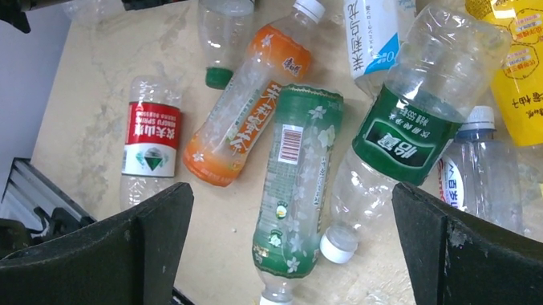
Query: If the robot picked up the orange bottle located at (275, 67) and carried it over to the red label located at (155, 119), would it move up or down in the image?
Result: down
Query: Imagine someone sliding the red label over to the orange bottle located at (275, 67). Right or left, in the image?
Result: right
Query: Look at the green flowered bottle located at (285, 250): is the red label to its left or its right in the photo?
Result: left
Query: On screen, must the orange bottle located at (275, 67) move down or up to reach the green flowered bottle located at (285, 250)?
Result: down
